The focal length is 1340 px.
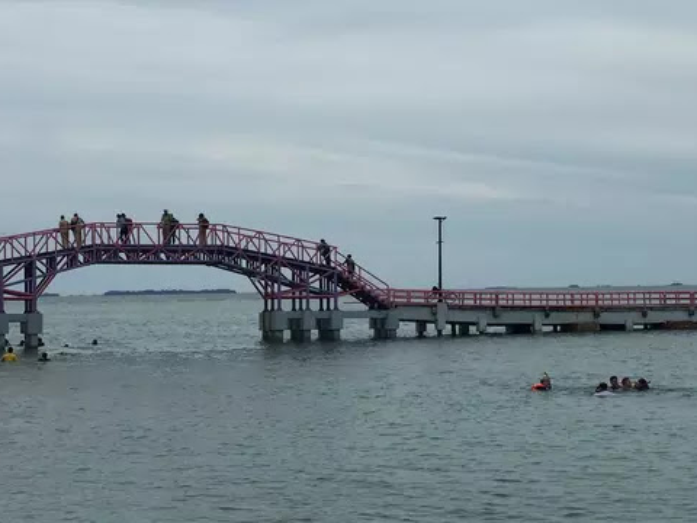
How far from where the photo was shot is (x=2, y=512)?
29.7 m

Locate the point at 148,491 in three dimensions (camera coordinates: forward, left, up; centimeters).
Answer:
(3162, 471, -543)

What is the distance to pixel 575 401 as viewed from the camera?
48.3 meters

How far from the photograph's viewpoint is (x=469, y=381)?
56273 millimetres

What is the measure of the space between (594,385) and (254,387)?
13.8 meters

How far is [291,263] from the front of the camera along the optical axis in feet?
255

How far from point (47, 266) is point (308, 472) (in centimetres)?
4171

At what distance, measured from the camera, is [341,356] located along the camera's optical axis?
7070 cm

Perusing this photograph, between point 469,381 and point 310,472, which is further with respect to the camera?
point 469,381

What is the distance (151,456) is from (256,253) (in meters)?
40.4

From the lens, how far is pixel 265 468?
113 feet

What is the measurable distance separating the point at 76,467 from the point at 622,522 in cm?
1476

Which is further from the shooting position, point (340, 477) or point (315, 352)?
point (315, 352)

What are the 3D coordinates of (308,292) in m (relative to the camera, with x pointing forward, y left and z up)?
(78.23, 2.33, -1.83)

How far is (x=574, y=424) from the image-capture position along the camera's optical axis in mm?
41772

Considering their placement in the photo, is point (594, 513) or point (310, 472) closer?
point (594, 513)

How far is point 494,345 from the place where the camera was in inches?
3091

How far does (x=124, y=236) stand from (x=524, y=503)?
46636 mm

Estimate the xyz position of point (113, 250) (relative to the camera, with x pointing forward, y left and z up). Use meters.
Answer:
(73.01, 12.76, 0.59)

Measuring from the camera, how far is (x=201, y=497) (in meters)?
30.8

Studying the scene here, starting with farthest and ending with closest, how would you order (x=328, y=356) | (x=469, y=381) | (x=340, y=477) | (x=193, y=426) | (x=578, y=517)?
(x=328, y=356) → (x=469, y=381) → (x=193, y=426) → (x=340, y=477) → (x=578, y=517)

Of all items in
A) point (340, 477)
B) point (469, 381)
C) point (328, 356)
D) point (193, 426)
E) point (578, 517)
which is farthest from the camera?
point (328, 356)

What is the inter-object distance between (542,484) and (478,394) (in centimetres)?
1930
